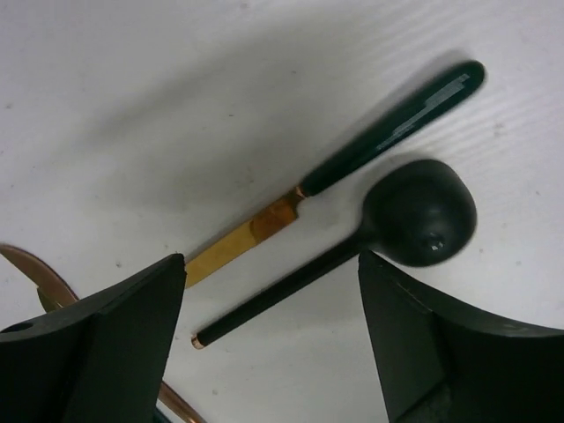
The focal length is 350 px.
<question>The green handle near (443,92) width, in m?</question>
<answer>0.012 m</answer>
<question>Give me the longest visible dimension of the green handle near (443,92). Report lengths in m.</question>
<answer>0.082 m</answer>
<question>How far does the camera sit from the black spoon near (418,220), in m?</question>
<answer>0.141 m</answer>
